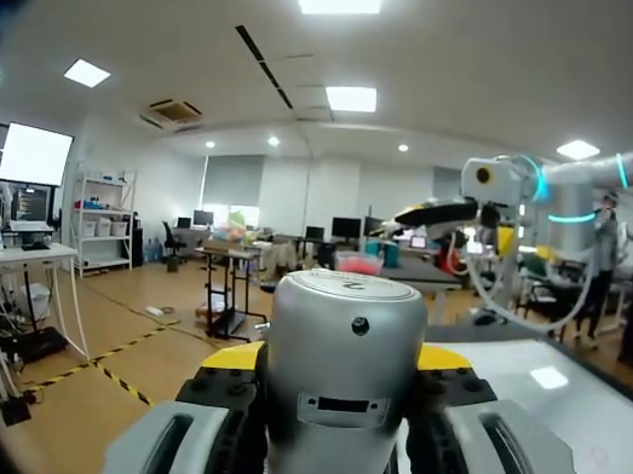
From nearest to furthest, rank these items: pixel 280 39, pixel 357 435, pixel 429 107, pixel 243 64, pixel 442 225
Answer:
pixel 357 435
pixel 442 225
pixel 280 39
pixel 243 64
pixel 429 107

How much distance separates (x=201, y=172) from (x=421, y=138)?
15.286 ft

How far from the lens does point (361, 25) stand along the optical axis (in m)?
1.540

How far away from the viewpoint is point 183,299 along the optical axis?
8.979ft

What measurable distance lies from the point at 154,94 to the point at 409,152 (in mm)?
4285

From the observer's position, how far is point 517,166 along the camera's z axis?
319mm

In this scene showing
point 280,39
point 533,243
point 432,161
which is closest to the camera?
point 280,39

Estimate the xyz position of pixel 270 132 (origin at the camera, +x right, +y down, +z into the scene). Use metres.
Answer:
(-0.800, -1.750, 4.020)

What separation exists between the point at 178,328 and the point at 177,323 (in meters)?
0.096

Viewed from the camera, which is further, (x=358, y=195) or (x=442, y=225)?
(x=358, y=195)

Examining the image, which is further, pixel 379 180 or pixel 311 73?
pixel 379 180

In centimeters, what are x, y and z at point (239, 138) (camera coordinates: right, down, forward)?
(-143.3, -177.3, 427.0)

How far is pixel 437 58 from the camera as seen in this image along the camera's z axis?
1765 millimetres

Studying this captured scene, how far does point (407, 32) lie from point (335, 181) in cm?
318.6

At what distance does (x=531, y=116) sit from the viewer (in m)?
2.107

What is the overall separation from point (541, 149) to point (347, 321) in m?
4.828

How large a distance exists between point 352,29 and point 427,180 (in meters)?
3.342

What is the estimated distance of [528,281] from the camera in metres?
1.850

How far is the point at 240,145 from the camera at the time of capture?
464.9cm

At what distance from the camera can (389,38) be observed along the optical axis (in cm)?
164.1

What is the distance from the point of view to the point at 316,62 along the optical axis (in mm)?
2162

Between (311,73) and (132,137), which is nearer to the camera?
(311,73)

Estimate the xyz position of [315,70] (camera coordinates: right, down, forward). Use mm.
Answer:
(-53, -1764, 2313)
